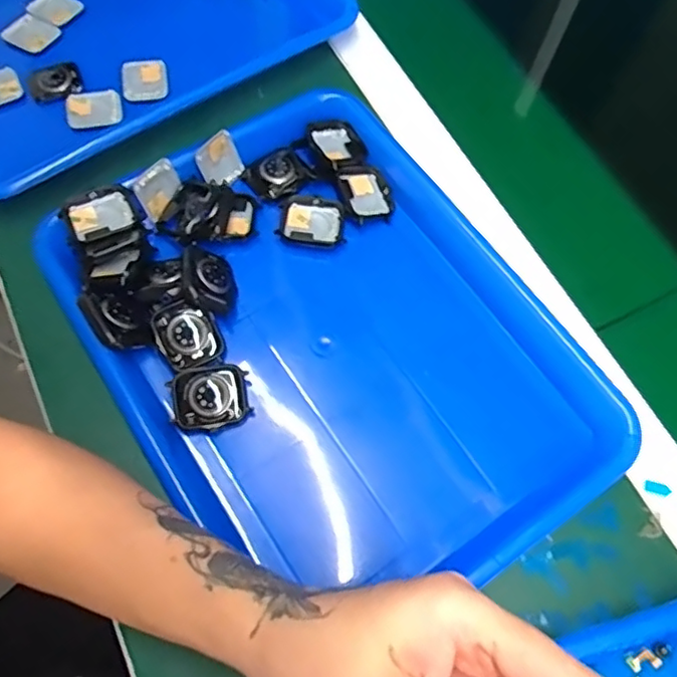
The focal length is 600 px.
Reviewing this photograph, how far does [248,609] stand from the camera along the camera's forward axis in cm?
24.0

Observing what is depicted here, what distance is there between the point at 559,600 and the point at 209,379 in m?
0.234

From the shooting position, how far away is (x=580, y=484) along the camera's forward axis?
0.339 metres

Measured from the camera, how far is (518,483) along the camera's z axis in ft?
1.175

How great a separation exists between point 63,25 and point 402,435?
42.2 cm

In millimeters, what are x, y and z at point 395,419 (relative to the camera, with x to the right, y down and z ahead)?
(36, 51, 378)

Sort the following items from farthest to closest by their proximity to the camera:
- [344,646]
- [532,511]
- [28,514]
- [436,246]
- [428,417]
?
[436,246]
[428,417]
[532,511]
[28,514]
[344,646]

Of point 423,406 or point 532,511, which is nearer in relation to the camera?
point 532,511

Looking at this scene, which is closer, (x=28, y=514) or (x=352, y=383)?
(x=28, y=514)

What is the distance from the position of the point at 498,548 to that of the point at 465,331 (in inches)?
5.58

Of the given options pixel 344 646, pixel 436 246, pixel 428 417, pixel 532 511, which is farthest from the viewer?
pixel 436 246

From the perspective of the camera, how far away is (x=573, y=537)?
353mm

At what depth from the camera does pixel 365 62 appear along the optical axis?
501mm

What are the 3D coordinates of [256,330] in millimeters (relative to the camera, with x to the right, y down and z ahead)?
(-53, -5, 387)

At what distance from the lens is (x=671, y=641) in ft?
1.065

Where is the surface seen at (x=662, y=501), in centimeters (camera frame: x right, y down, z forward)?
(19.4, 9.8, 36.1)

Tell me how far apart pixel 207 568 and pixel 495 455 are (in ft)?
0.626

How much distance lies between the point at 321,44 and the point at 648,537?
1.390ft

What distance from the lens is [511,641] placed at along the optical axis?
0.207m

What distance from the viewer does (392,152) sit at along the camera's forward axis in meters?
0.449

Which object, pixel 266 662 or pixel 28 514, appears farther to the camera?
pixel 28 514

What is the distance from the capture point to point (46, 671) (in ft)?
1.482

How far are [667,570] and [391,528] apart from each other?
15.9 cm
